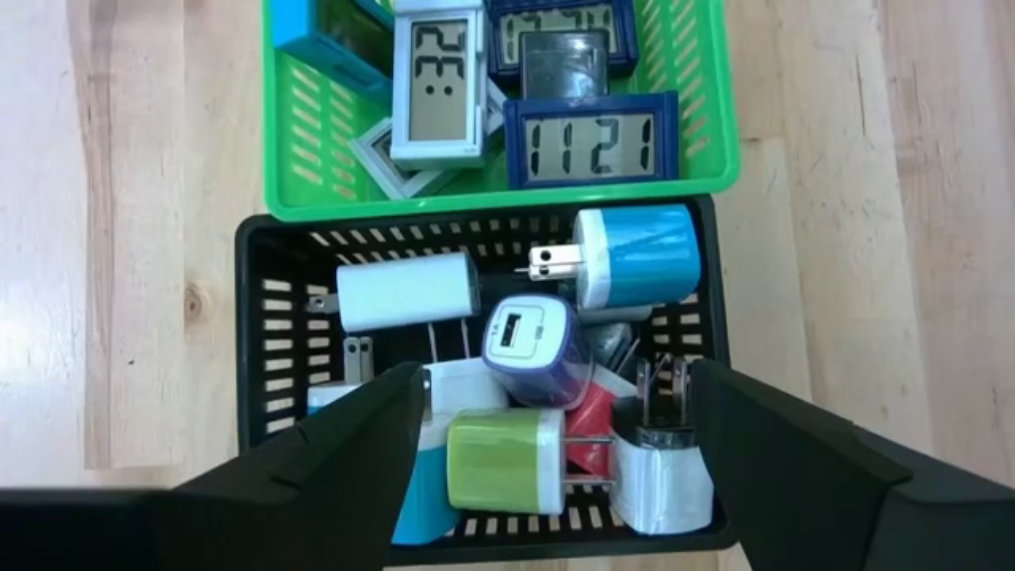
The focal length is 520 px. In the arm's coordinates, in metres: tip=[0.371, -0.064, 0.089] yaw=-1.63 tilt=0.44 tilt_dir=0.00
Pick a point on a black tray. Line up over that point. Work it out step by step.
Black tray: at (271, 343)
Going straight down, the gripper lands at: (550, 367)
Error right in the image ≈ -0.096 m
Error up in the image ≈ 0.007 m
Image right, in the arm's axes = (cos(yaw), sin(yaw)) = (cos(-1.63), sin(-1.63)) = (-0.059, -0.998)
Image up, in the arm's axes = (-sin(yaw), cos(yaw)) = (0.998, -0.059)
Move = error right × image right + error up × image up = -0.096 × (-0.059, -0.998) + 0.007 × (0.998, -0.059) = (0.013, 0.095) m
Goal = tip + move = (0.371, -0.064) + (0.013, 0.095) = (0.384, 0.031) m
Length of the move = √(0.013² + 0.095²) = 0.096 m
Lined up already (within 0.02 m)? 0.096 ≥ 0.02, so no
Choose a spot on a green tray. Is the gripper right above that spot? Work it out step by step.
Green tray: at (310, 143)
Going straight down, the gripper lands at: (550, 367)
Error right in the image ≈ -0.084 m
Error up in the image ≈ 0.079 m
Image right, in the arm's axes = (cos(yaw), sin(yaw)) = (cos(-1.63), sin(-1.63)) = (-0.059, -0.998)
Image up, in the arm's axes = (-sin(yaw), cos(yaw)) = (0.998, -0.059)
Move = error right × image right + error up × image up = -0.084 × (-0.059, -0.998) + 0.079 × (0.998, -0.059) = (0.084, 0.079) m
Goal = tip + move = (0.371, -0.064) + (0.084, 0.079) = (0.455, 0.015) m
Length of the move = √(0.084² + 0.079²) = 0.115 m
Lined up (within 0.02 m)? 0.115 ≥ 0.02, so no
